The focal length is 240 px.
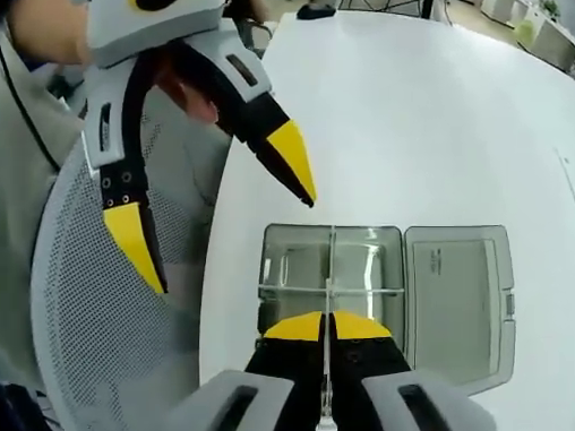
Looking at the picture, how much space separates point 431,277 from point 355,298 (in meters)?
0.07

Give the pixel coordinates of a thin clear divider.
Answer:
(329, 292)

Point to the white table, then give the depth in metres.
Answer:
(447,122), 0.270 metres

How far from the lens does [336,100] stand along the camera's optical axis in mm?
314

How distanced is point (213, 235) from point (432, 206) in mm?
251

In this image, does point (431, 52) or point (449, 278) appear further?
point (431, 52)

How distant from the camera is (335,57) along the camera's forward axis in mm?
362

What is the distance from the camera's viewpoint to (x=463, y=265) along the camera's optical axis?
0.18 metres

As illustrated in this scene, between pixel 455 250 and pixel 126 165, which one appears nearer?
pixel 126 165

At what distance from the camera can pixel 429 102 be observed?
0.29 metres

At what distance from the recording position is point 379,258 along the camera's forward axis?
0.22 m

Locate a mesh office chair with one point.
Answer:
(96, 350)

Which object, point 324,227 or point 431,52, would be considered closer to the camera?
point 324,227

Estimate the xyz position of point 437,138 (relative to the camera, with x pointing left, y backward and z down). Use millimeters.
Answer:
(-198, -262, -103)

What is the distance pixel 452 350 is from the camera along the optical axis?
164 millimetres

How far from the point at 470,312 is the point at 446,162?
0.18m

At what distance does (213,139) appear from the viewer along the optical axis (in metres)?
0.30

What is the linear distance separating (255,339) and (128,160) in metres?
0.19

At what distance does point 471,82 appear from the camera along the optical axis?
0.976 ft

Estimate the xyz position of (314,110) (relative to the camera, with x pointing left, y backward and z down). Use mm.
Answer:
(-35, -312, -148)
